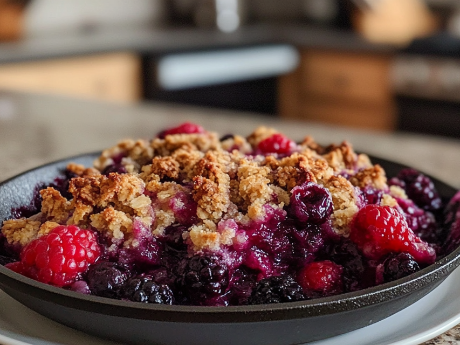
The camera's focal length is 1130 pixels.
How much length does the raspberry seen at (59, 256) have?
1.1 inches.
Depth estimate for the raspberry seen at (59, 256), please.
13.7 inches.
